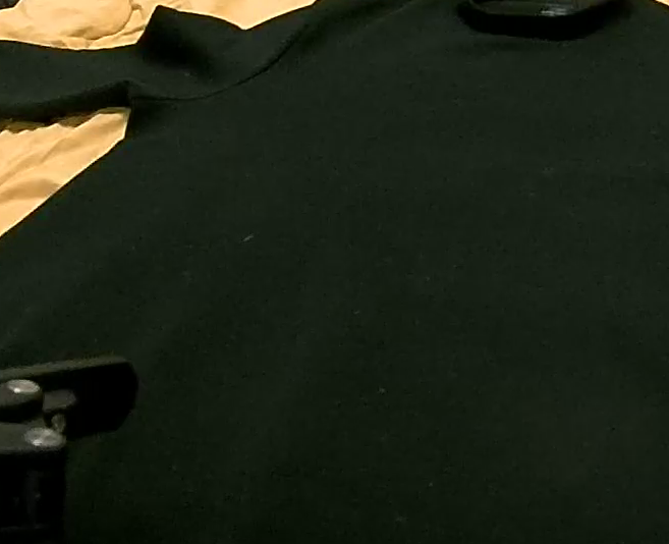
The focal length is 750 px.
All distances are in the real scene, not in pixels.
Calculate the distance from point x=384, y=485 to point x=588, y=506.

0.082 meters

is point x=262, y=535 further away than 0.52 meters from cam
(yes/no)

No

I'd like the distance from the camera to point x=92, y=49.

0.797 meters

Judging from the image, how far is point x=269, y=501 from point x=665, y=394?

0.175 meters

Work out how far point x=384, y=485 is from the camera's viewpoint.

0.298 meters

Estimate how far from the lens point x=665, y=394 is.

0.305 meters

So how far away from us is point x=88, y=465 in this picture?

0.330 meters

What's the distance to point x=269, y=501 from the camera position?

0.301 meters

